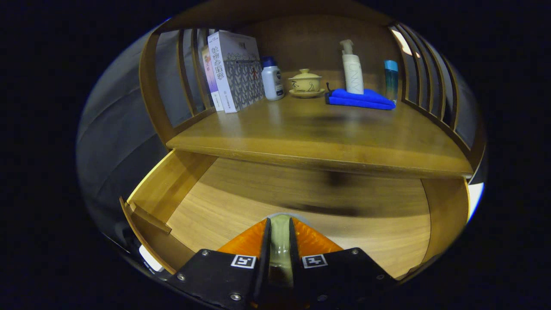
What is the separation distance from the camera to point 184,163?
0.255 m

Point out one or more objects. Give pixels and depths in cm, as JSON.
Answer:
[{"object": "lidded cup", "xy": [305, 82], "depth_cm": 26.3}, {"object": "blue cloth", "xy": [359, 99], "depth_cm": 21.8}, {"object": "pump bottle", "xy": [353, 69], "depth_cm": 22.6}, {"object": "open drawer", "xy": [301, 202], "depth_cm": 22.0}, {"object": "countertop", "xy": [310, 133], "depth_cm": 16.0}]

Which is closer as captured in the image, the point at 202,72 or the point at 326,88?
the point at 202,72

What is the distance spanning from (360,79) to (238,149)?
0.327 meters

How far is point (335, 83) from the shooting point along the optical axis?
1.089 feet

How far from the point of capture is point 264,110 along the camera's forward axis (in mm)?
263

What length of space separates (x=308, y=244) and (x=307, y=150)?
0.097m

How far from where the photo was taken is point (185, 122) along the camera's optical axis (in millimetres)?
263

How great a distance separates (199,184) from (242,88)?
0.273 meters

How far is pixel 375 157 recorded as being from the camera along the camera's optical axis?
109 millimetres

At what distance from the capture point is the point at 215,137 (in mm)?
193

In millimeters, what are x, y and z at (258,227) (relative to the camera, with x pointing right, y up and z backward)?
(-20, -75, -123)

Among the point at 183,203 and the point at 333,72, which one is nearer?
the point at 183,203

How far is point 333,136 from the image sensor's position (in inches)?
5.78

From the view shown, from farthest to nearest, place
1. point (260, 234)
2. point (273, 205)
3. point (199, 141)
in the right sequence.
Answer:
point (273, 205) → point (199, 141) → point (260, 234)

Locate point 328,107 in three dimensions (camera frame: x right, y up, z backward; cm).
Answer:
(9.1, 11.3, -23.2)

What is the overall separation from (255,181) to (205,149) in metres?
0.128

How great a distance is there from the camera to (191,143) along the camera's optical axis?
0.195m
